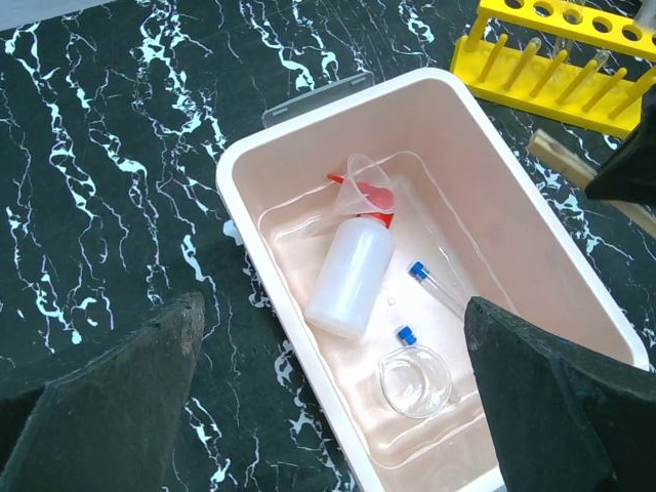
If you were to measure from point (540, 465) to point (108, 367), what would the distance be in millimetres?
92

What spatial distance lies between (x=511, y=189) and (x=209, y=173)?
30.8 cm

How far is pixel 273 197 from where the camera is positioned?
1.338ft

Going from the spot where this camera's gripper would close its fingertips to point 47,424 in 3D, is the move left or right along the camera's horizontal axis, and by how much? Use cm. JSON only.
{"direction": "left", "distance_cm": 4.6}

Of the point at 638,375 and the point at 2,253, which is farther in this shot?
the point at 2,253

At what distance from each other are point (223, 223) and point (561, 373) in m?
0.415

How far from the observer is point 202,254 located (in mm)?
455

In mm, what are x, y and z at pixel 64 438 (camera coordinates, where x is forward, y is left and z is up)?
(75, 44, -32)

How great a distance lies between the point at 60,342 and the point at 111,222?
126 mm

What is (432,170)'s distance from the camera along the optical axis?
443 millimetres

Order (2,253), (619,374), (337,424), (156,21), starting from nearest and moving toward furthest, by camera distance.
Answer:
(619,374) < (337,424) < (2,253) < (156,21)

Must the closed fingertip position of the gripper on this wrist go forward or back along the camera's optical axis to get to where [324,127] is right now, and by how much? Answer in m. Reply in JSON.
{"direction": "forward", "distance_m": 0.204}

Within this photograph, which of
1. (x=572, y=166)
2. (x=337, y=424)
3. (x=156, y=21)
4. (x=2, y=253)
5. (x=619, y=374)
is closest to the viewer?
(x=619, y=374)

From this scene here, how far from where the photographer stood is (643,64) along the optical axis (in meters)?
0.557

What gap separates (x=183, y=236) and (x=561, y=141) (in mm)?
442

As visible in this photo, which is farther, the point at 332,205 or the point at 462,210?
the point at 332,205

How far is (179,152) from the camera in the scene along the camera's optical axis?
1.612ft

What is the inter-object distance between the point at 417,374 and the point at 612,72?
18.11 inches

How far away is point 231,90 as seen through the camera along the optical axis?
52.0 centimetres

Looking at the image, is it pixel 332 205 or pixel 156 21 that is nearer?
pixel 332 205

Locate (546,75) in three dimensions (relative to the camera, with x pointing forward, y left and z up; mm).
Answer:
(485, -244, 190)

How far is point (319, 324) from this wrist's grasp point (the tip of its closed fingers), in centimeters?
25.0

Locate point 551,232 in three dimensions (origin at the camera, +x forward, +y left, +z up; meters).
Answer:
(0.321, -0.165, 0.010)

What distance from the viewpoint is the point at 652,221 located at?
1.222ft

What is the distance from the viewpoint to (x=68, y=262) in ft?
1.467

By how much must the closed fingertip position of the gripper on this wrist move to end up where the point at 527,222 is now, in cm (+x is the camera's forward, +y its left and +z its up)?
(19.3, -15.5, 3.7)

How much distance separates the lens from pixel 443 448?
0.354 metres
